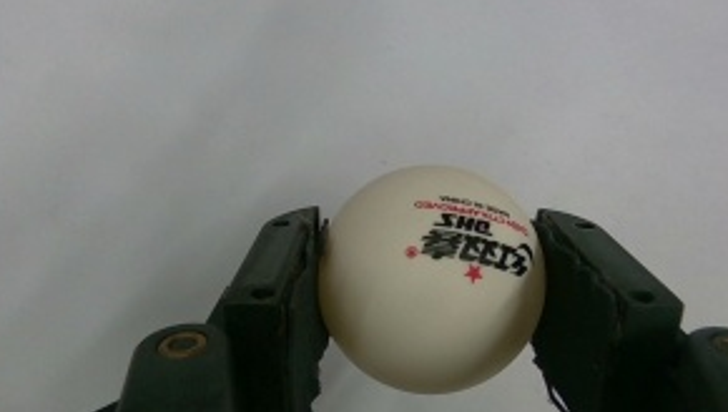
pixel (563, 129) z distance from camera	17.2 centimeters
pixel (325, 3) distance from viewpoint	17.4 centimeters
spatial distance pixel (696, 61) to pixel (302, 164)	13.3 centimeters
pixel (508, 106) camera depth	17.2 centimeters
